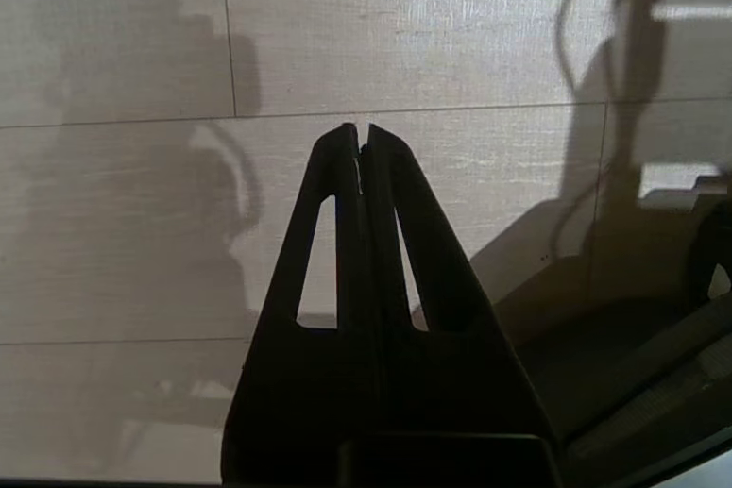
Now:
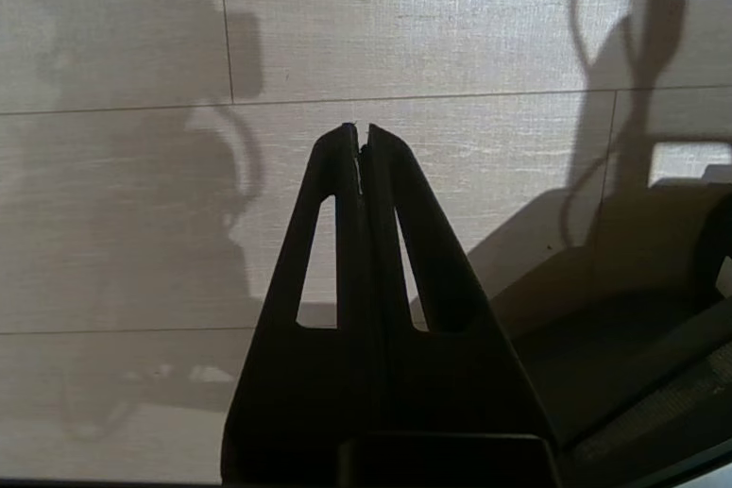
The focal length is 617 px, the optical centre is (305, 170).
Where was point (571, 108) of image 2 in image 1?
[564, 120]
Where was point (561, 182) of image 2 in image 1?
[555, 193]
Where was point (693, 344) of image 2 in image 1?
[683, 343]
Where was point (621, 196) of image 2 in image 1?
[613, 207]
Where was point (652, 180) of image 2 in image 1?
[643, 191]
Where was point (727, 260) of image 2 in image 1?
[718, 267]
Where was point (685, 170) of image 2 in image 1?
[675, 181]
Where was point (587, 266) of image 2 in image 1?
[583, 276]
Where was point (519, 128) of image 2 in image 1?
[514, 140]
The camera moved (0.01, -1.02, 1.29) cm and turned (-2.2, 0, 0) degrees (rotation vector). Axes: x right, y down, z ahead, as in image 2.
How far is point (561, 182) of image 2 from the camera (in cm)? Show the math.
In image 1: (555, 193)
Lens distortion: small
Corrected for the turn = (555, 193) rotated by (2.2, 0, 0) degrees = (555, 169)
Parallax in y = 169 - 182 = -13 px
Pixels from centre = 169 - 170 = -1 px
Depth = (focal length · move down - pixels from centre · move ahead) / parallax = (617 · (-1.02) - (-1) · 1.29) / (-13) = (-629.34 - (-1.29)) / (-13) = -628.05 / (-13) = 48.3 cm
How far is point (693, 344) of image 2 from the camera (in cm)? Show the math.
In image 1: (683, 343)
Lens distortion: small
Corrected for the turn = (683, 343) rotated by (2.2, 0, 0) degrees = (679, 318)
Parallax in y = 318 - 344 = -26 px
Pixels from centre = 318 - 170 = 148 px
Depth = (focal length · move down - pixels from centre · move ahead) / parallax = (617 · (-1.02) - 148 · 1.29) / (-26) = (-629.34 - 190.92) / (-26) = -820.26 / (-26) = 31.5 cm
